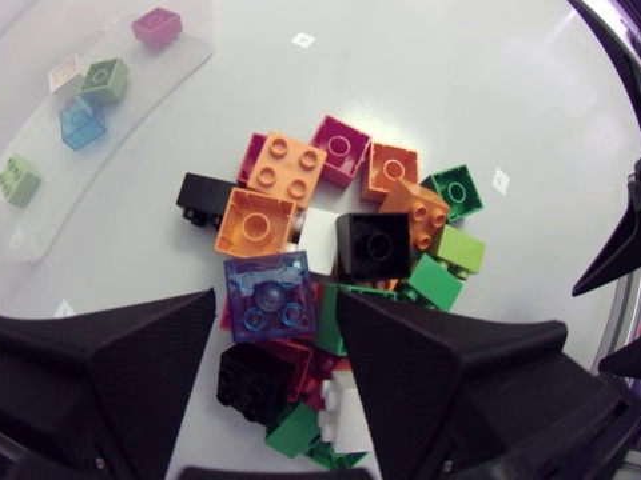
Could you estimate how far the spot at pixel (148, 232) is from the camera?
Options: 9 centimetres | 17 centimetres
17 centimetres
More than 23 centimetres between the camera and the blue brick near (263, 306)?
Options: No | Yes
No
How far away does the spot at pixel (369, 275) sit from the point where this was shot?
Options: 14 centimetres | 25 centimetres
14 centimetres
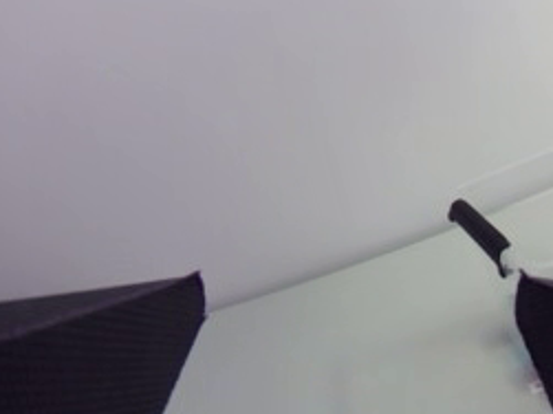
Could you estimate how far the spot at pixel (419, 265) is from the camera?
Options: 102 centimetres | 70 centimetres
70 centimetres
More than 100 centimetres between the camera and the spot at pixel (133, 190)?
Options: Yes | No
No
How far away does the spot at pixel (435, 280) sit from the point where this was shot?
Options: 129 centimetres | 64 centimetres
64 centimetres
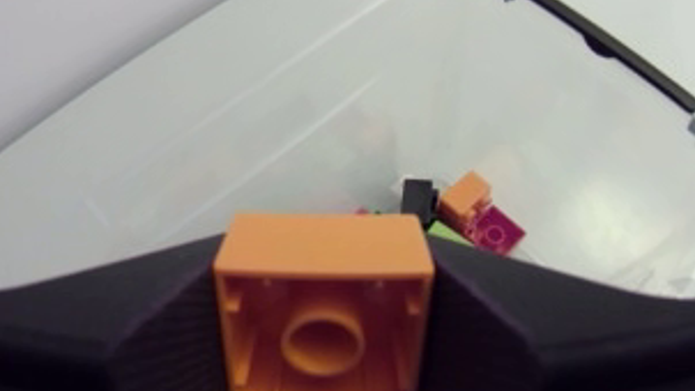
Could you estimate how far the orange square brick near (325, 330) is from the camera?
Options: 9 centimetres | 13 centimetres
9 centimetres
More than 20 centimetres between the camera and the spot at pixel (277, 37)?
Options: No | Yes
Yes
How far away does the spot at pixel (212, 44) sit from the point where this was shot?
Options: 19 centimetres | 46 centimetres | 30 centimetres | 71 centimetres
46 centimetres
